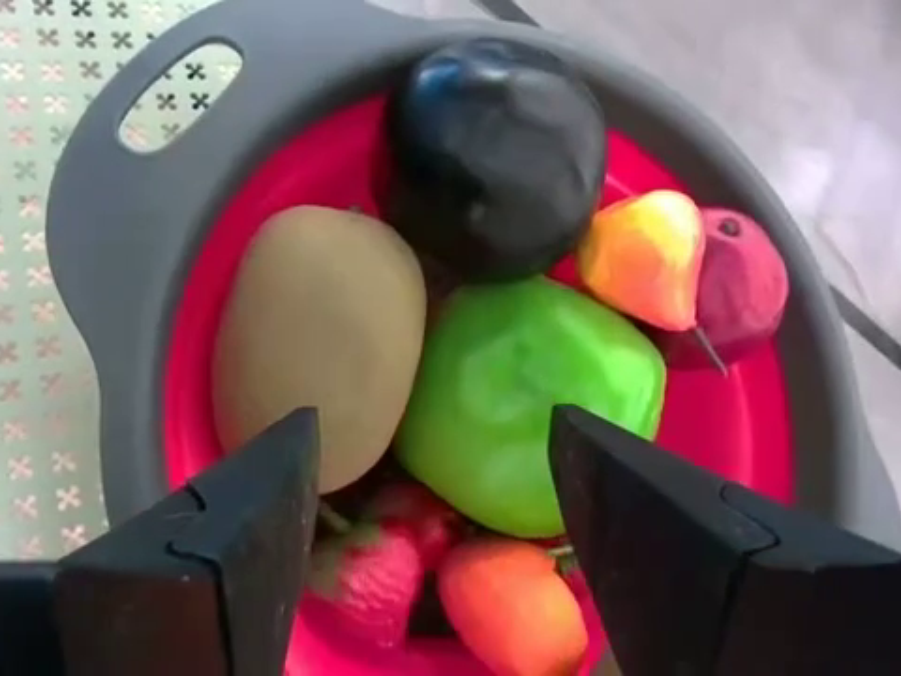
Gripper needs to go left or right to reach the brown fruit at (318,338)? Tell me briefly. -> Going by the photo, left.
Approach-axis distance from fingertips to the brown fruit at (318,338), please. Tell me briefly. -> Still 1.2 inches.
